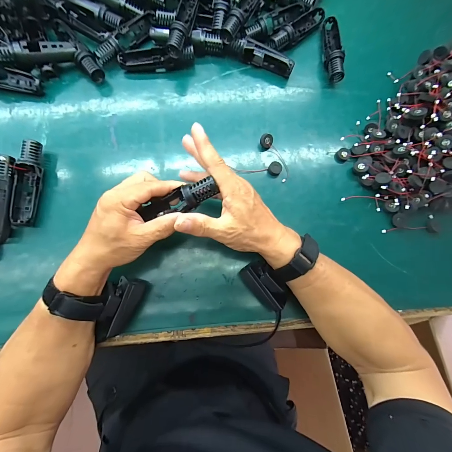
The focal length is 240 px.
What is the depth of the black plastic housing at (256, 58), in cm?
39.6
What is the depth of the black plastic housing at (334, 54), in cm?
40.7
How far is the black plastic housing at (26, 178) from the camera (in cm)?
33.8
